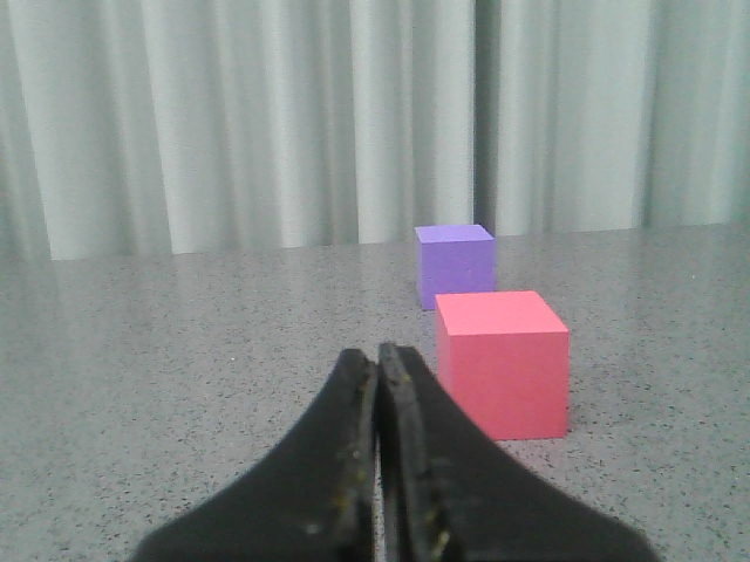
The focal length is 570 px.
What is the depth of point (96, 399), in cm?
36.5
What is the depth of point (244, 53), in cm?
68.3
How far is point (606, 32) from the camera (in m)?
0.686
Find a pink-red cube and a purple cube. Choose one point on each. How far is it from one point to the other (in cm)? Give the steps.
Pink-red cube: pixel (503, 364), depth ≈ 29.1 cm
Purple cube: pixel (456, 265), depth ≈ 47.8 cm
Difference in the image plane ≈ 4.7 cm
Depth difference = 47.8 - 29.1 = 18.7 cm
Straight-line distance = √(difference in the image plane² + depth difference²) = √(4.7² + 18.7²) = 19.3 cm
